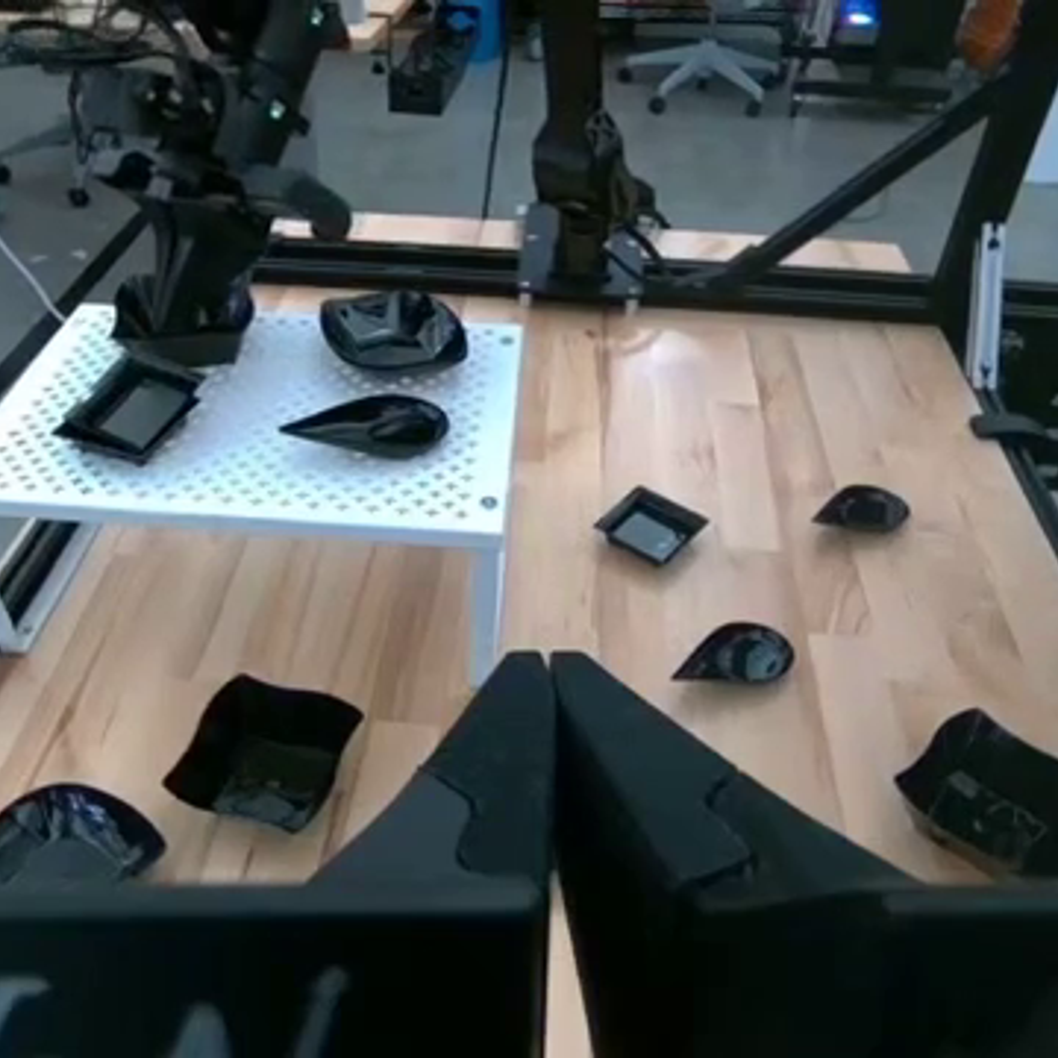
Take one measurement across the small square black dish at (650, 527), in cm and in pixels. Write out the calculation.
Real span ≈ 5.6 cm
Opposite edges: (614, 508), (682, 542)
Apparent span = sqrt((682 - 614)^2 + (542 - 508)^2) = 76 px
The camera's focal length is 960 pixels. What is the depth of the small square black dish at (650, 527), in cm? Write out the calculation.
Depth = focal length * real span / apparent span = 960 * 5.6 / 76 = 70.7 cm
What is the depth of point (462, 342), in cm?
60.1
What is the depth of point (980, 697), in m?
0.590
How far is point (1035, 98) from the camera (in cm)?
79.6
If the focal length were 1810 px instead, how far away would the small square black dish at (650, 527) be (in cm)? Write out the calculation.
Depth = focal length * real span / apparent span = 1810 * 5.6 / 76 = 133.4 cm
